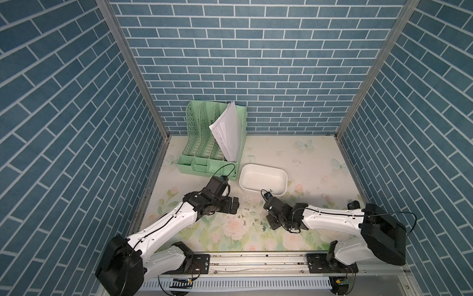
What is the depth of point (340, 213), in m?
0.518
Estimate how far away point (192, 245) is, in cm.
80.1
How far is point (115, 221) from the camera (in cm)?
78.2
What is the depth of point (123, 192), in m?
0.830
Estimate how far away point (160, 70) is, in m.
0.919
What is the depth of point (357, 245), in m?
0.549
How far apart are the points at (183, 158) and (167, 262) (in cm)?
57.3
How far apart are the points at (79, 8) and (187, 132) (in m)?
0.618
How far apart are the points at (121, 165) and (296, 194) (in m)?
0.853
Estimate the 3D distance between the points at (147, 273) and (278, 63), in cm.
95.8
